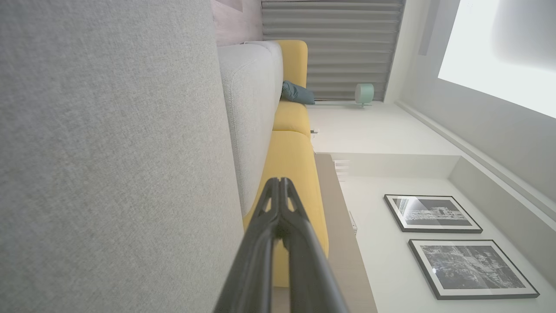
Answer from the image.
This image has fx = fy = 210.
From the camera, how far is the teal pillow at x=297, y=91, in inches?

96.4 in

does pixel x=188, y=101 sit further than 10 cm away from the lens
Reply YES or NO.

YES

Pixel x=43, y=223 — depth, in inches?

4.2 in

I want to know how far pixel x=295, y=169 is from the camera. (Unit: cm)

124.0 cm

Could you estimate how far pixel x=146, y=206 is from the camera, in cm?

18.0 cm

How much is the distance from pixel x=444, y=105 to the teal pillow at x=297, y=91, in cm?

182.2 cm

